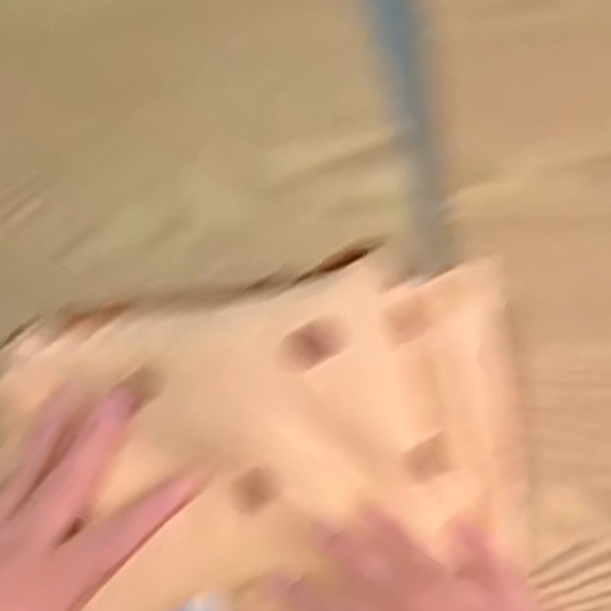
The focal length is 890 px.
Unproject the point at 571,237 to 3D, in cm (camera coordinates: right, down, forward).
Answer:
(13.9, -3.6, 46.2)

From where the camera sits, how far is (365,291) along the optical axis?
1.330 feet

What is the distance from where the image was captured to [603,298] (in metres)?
0.441

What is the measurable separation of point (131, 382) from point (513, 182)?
0.225 m

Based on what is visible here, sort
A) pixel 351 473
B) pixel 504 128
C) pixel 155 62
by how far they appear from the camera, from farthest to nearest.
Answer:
pixel 155 62 → pixel 504 128 → pixel 351 473

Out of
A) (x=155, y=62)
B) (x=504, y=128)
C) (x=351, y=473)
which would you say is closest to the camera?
(x=351, y=473)

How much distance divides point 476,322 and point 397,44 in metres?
0.216

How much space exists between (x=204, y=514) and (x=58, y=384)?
9.3 cm

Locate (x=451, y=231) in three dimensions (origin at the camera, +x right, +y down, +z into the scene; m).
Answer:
(0.077, -0.037, 0.470)

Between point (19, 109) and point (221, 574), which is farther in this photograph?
point (19, 109)

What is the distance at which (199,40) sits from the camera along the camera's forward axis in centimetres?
57.1

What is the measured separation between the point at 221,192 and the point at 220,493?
7.55 inches

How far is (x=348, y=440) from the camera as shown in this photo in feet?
1.265

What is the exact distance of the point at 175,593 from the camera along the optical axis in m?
0.389

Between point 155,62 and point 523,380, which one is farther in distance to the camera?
point 155,62

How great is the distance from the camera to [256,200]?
525 mm

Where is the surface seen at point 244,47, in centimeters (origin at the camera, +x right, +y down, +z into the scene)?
(-3.1, -14.6, 56.4)

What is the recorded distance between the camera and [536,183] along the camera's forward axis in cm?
48.4

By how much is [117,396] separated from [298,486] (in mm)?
94

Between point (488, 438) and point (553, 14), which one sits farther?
point (553, 14)

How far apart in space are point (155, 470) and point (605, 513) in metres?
0.206

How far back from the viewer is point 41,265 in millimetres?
520

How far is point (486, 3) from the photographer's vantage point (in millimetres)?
556
